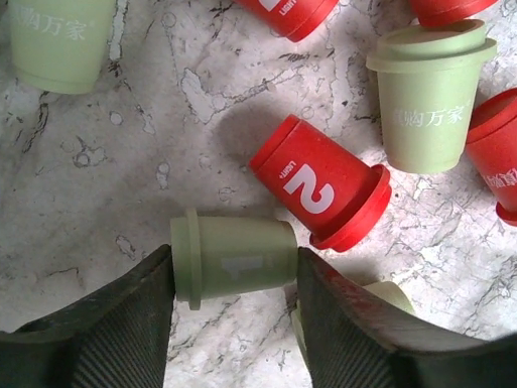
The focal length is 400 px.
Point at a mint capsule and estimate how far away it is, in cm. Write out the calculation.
Position in the image: (236, 256)
Endpoints: (172, 261), (297, 248)
Apparent size = √((297 − 172)² + (261 − 248)²) = 126 px
True size ≈ 4.4 cm
Distance = focal length × true size / apparent size = 400 × 4.4 / 126 = 14.0 cm
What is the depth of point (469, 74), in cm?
11.2
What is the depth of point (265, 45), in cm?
13.8
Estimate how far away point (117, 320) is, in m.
0.080
